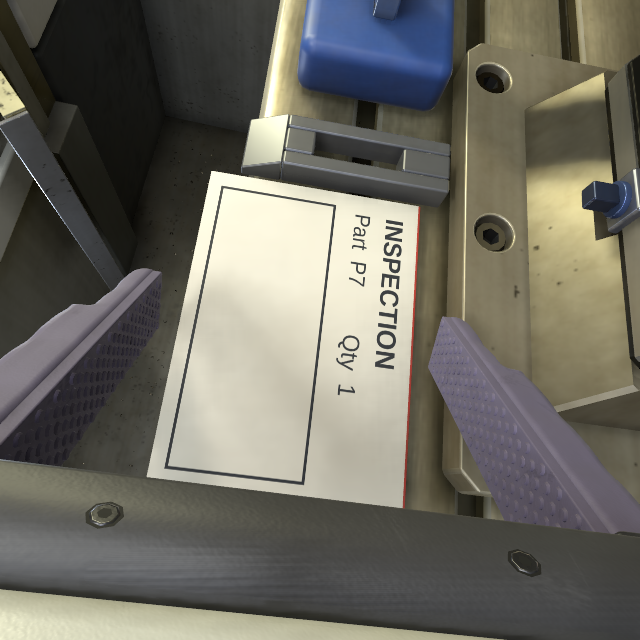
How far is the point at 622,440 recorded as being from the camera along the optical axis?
22.0 cm

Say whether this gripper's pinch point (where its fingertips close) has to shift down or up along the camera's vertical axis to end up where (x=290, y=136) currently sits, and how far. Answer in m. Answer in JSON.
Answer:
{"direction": "up", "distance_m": 0.092}

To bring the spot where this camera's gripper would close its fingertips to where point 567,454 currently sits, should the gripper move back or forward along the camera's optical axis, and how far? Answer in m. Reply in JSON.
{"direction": "back", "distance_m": 0.085}

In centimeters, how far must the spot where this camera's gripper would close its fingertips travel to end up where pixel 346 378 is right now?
3.7

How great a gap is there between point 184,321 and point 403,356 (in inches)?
3.92

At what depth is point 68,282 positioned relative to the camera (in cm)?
66.9

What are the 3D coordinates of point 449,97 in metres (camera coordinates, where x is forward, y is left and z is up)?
(0.296, -0.075, 0.129)

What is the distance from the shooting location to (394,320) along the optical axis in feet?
0.78

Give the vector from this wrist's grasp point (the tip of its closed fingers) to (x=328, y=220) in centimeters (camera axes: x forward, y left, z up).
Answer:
(4.2, -1.2, 4.9)

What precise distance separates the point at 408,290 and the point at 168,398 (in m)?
0.12

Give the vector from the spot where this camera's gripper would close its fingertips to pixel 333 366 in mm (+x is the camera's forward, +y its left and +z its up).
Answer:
(19, -14, -20)

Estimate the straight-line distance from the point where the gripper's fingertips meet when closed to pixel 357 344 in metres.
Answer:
0.04

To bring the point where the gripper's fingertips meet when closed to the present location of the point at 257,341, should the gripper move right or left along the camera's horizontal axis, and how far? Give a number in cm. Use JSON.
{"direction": "left", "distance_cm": 2.0}

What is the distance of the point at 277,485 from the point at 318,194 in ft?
0.46

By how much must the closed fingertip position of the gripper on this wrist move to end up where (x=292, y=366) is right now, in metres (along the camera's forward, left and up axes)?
(0.017, 0.004, -0.020)

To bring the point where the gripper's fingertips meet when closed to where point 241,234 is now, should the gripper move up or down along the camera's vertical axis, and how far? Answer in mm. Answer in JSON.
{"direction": "up", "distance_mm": 41}

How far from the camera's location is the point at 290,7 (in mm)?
301

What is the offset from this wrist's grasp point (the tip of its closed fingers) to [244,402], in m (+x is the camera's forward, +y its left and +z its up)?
(0.009, 0.024, -0.035)

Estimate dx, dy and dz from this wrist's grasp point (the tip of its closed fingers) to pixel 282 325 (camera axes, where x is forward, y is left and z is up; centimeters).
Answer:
(2.2, 0.9, -0.2)

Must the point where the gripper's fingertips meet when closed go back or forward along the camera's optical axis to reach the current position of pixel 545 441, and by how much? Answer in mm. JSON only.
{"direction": "back", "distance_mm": 81}
